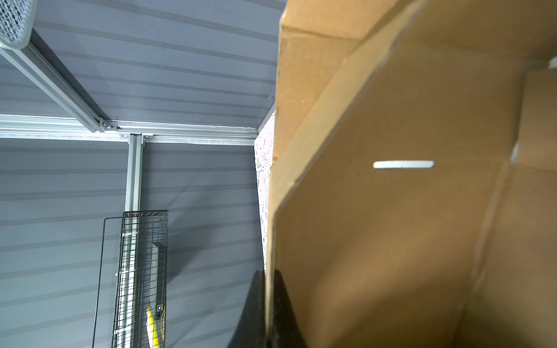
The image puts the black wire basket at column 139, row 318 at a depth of 51 centimetres.
